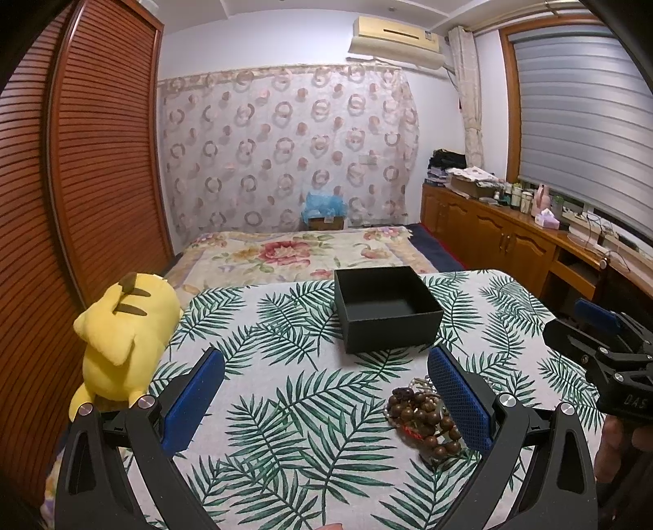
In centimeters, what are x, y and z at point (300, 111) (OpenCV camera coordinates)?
(-21.7, -138.4, 176.1)

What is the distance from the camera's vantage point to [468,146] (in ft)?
5.77

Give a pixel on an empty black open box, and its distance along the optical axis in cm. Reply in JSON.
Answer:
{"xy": [388, 308], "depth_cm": 39.4}

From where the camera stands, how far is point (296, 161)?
6.454 ft

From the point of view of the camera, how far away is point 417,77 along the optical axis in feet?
5.49

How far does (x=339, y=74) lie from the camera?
162.5cm

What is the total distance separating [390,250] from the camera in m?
1.31

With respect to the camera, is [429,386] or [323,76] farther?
[323,76]

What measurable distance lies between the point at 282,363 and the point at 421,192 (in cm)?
237.0

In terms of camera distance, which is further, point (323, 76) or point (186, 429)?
point (323, 76)

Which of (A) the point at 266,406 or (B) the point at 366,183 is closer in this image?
(A) the point at 266,406

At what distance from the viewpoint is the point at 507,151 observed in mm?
1465

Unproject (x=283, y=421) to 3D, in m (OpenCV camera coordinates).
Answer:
(-0.044, 0.149, 0.226)

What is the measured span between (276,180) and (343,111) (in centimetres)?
84.7

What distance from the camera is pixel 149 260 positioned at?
981 mm

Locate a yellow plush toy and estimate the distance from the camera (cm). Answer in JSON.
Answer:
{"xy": [123, 338], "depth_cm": 39.4}

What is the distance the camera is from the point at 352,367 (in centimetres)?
29.2

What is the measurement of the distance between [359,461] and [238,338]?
9.13 inches

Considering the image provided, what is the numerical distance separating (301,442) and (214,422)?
0.10m
